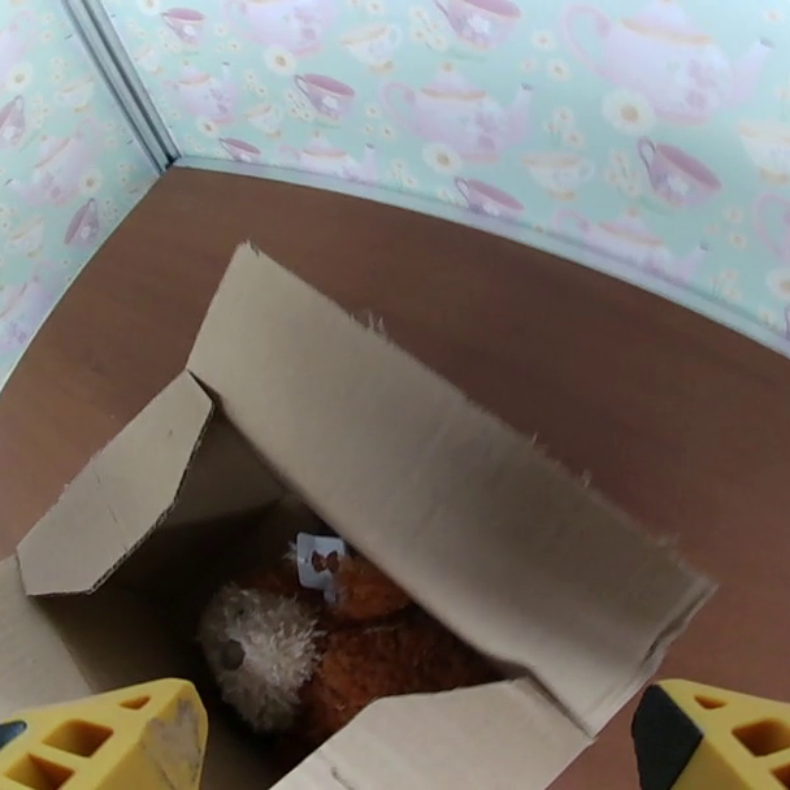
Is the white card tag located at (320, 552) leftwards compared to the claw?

Yep.

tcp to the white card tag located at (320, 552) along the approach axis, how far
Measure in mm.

Something like 174 millimeters.

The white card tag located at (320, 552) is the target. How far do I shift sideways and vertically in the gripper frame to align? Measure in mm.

The gripper should go 62 millimeters to the left and 108 millimeters down.

